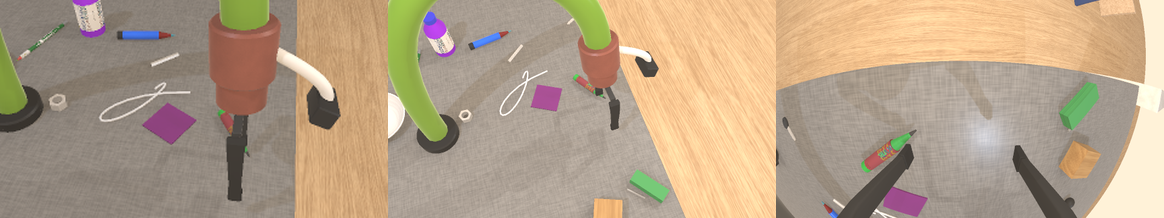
The gripper is lined up with the tile at column 904, row 202 once it moves 9.5 cm left and 11.5 cm down.
The fingertips will meet the ball at column 1070, row 202 after a gripper-frame move of 26.3 cm right, 22.9 cm down and 5.4 cm forward.
The approach depth from the fingertips to the block at column 1079, row 105 is about 5.1 cm.
The gripper is lined up with the block at column 1079, row 105 once it moves 15.9 cm right and 3.1 cm up.
